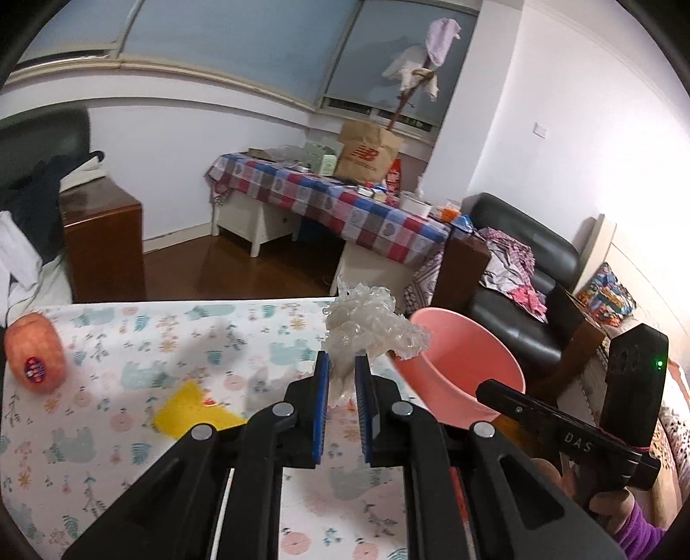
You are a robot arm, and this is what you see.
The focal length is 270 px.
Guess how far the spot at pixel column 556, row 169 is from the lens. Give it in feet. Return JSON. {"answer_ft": 3.7}
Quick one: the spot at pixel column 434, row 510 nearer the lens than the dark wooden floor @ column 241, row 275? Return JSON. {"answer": true}
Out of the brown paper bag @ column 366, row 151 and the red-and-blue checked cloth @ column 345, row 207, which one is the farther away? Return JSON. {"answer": "brown paper bag"}
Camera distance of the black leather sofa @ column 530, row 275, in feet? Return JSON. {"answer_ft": 3.9}
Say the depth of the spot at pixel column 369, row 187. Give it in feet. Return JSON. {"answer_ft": 4.3}
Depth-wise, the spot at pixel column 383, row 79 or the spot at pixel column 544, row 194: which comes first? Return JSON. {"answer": "spot at pixel column 544, row 194"}
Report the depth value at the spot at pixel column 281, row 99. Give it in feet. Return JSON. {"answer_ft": 4.4}
